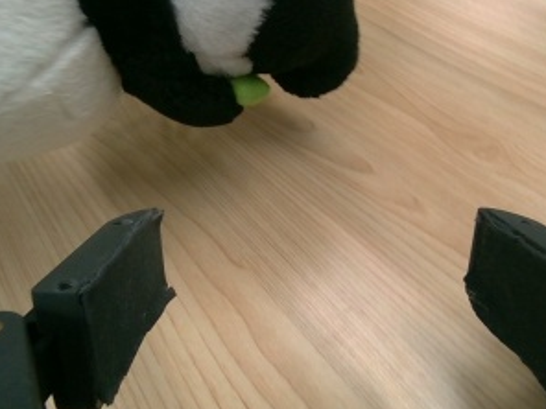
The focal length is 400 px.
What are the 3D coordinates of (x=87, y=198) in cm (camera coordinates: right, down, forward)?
(-11.4, -0.4, 24.9)

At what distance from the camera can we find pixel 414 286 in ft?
0.63

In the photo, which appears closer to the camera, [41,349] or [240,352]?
[41,349]

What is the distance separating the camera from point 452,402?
16.1 cm

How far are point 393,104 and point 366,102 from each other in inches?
0.72

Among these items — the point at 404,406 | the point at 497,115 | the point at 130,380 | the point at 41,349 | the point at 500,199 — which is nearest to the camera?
the point at 41,349

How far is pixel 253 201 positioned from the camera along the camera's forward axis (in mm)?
232

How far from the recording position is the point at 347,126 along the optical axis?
0.26 metres

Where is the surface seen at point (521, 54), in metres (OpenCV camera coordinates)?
(0.176, -0.107, 0.279)

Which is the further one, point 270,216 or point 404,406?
point 270,216

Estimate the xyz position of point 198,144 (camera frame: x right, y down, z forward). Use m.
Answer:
(-0.049, -0.039, 0.264)

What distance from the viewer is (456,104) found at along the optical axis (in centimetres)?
25.7

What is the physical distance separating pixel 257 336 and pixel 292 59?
127 millimetres

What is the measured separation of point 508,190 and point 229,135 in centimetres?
17.0

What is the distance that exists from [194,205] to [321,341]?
107 millimetres

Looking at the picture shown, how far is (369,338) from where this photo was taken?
18.0cm

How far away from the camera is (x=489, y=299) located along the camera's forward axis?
0.289 feet

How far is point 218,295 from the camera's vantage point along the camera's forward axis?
0.20m

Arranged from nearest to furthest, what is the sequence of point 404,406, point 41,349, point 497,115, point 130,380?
1. point 41,349
2. point 404,406
3. point 130,380
4. point 497,115

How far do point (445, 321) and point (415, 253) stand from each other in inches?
1.42

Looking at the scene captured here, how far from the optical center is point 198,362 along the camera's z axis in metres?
0.18

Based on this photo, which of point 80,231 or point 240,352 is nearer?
point 240,352

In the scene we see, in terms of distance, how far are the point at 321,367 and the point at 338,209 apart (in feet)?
0.28
